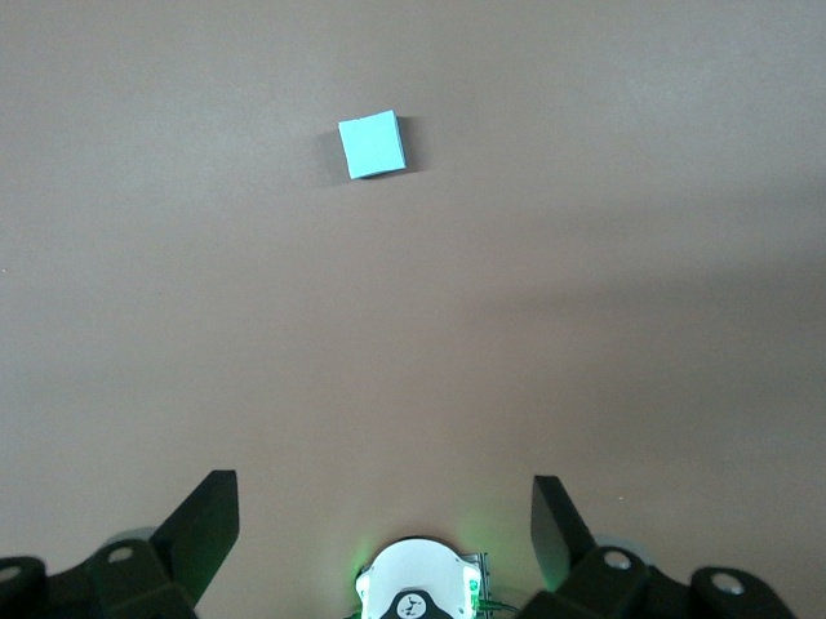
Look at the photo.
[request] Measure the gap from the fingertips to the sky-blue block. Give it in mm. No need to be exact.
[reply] Straight-line range from the fingertips to the sky-blue block: 441 mm.
